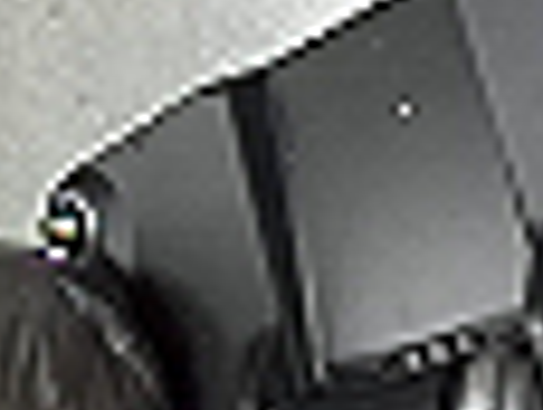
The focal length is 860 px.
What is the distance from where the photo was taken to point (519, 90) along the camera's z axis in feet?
1.538

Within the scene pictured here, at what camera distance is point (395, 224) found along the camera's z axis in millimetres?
567

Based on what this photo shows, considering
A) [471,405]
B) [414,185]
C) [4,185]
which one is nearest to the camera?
[471,405]

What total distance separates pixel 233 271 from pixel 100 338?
4.01 inches

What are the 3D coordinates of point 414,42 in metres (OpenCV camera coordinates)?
(0.095, -0.108, 0.568)

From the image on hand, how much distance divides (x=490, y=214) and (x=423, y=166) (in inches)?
2.36

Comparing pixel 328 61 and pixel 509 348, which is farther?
pixel 328 61

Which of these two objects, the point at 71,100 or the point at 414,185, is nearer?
the point at 414,185

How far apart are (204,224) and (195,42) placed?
1.487 ft

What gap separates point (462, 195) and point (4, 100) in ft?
2.807

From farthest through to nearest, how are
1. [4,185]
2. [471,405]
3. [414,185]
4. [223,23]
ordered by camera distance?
[4,185] → [223,23] → [414,185] → [471,405]

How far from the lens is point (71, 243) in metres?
0.655

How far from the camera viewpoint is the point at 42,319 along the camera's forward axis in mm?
522

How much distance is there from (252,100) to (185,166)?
0.068m

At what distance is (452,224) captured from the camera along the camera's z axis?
0.538 metres

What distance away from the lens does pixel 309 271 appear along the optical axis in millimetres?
601

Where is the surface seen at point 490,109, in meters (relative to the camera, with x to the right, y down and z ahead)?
(0.136, -0.060, 0.523)

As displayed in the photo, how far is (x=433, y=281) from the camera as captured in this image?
543 millimetres

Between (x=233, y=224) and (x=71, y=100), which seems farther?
(x=71, y=100)

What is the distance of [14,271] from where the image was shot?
52.4 cm

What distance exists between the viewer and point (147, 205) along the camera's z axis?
0.631 metres

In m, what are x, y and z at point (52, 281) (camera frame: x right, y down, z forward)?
(-0.126, 0.045, 0.539)

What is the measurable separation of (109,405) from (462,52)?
30.6 cm
